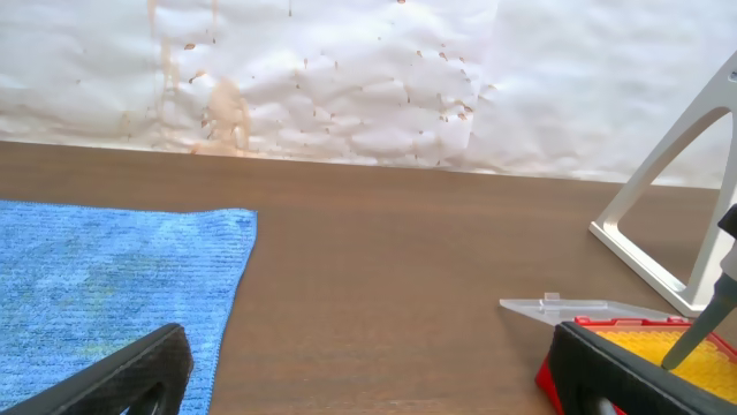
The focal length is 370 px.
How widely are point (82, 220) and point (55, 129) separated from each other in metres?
0.251

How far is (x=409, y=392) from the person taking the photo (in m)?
0.275

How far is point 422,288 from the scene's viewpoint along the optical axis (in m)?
0.378

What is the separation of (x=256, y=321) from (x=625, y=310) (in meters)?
0.368

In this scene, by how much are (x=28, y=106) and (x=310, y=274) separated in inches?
19.85

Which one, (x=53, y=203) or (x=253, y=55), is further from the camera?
(x=253, y=55)

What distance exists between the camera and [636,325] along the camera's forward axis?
0.933 ft

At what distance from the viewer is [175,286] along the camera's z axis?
0.336 metres

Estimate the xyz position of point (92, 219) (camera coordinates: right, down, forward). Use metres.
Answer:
(-0.294, 0.012, 0.406)

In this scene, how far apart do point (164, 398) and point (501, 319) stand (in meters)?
0.322

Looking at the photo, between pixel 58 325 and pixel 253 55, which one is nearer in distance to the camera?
pixel 58 325

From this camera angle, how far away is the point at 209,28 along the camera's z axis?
20.22 inches

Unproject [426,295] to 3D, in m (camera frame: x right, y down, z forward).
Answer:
(0.065, 0.086, 0.370)

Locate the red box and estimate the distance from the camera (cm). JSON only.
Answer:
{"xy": [646, 346], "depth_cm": 27.1}

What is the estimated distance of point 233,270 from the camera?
363mm

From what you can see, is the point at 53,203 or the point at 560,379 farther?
the point at 53,203

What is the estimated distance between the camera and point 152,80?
536 millimetres

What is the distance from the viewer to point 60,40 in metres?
0.500
